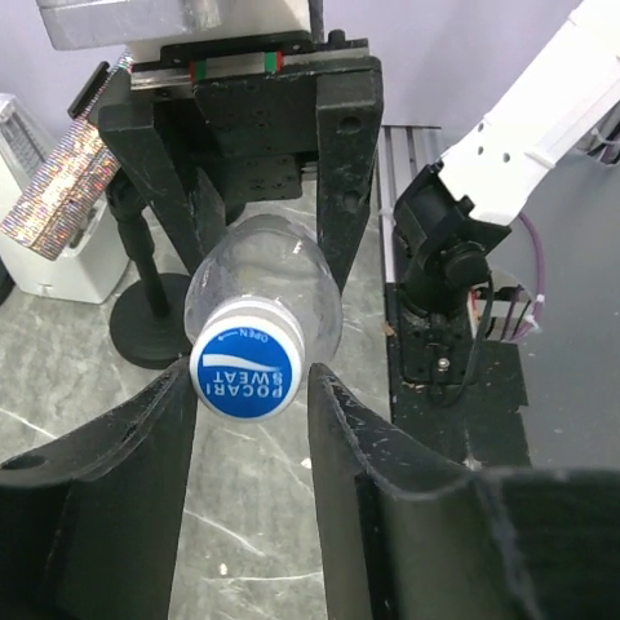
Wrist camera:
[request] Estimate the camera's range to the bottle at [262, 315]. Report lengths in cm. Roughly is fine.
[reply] 13 cm.
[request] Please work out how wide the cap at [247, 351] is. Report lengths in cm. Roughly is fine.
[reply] 3 cm.
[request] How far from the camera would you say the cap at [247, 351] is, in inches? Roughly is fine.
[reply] 5 in.
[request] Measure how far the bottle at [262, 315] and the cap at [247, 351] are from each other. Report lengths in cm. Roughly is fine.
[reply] 1 cm.
